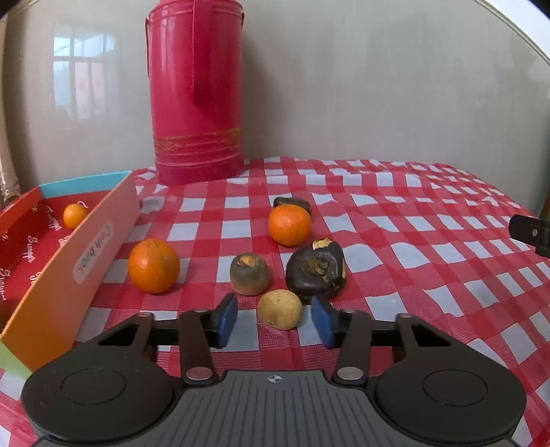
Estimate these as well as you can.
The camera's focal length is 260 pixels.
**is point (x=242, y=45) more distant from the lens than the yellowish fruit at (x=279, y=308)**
Yes.

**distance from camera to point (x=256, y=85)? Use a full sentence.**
Point (x=256, y=85) appears at a camera distance of 0.427 m.

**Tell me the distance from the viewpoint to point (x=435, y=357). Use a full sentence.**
Point (x=435, y=357) sits 0.060 m from the camera.

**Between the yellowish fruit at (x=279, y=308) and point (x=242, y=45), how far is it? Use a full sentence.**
Going straight from point (x=242, y=45) to the yellowish fruit at (x=279, y=308) covers 0.470 m.

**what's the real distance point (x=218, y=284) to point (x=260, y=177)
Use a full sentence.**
The segment joining point (x=218, y=284) and point (x=260, y=177) has a length of 0.208 m.

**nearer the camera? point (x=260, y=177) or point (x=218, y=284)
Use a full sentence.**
Of point (x=260, y=177) and point (x=218, y=284), the camera is closer to point (x=218, y=284).

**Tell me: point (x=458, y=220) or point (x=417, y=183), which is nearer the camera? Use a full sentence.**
Looking at point (x=458, y=220) and point (x=417, y=183), the camera sits closer to point (x=458, y=220).

